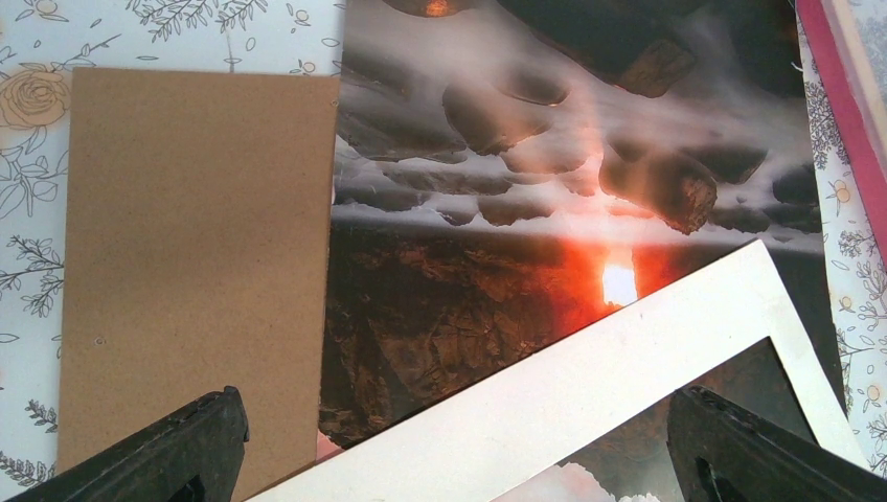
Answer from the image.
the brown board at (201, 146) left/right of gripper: left
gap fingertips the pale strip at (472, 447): 0.13 m
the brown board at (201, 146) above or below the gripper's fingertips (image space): above
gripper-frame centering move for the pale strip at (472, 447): right: 0.01 m, then down: 0.10 m
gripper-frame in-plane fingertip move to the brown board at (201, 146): left: 0.11 m, then up: 0.03 m
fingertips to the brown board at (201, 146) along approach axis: 0.13 m
